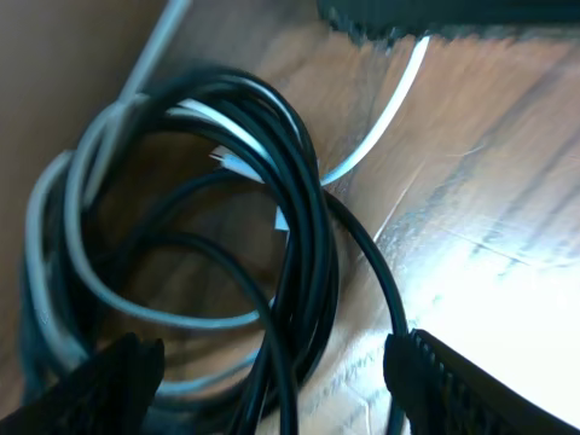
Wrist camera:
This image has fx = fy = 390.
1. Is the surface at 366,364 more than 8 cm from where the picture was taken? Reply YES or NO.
YES
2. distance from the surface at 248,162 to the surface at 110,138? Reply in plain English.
Estimated: 5.0 cm.
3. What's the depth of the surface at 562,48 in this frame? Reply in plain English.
Close to 12.7 cm.
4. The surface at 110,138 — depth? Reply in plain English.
It's about 13.4 cm away.
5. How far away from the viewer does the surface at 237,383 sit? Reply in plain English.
14.7 cm, roughly.
